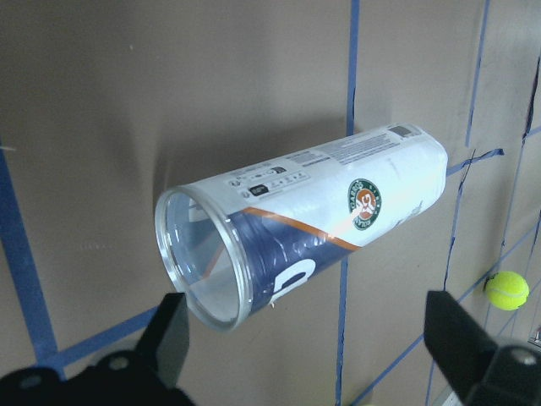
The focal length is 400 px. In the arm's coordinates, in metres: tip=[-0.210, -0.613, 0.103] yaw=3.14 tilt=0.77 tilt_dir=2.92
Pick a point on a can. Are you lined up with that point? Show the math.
Can: at (247, 233)
Where the gripper would land if it went straight down: (261, 272)
Offset right in the picture ≈ -0.002 m
Offset up in the picture ≈ 0.018 m
Picture right, in the arm's axes = (cos(yaw), sin(yaw)) = (cos(3.14), sin(3.14)) = (-1.000, 0.002)
Picture up, in the arm's axes = (-sin(yaw), cos(yaw)) = (-0.002, -1.000)
Move = offset right × picture right + offset up × picture up = -0.002 × (-1.000, 0.002) + 0.018 × (-0.002, -1.000) = (0.002, -0.018) m
New position = tip + move = (-0.210, -0.613) + (0.002, -0.018) = (-0.208, -0.631) m
Length of the move = √(0.002² + (-0.018)²) = 0.018 m
Lined up (within 0.02 m)? 0.018 < 0.02, so yes
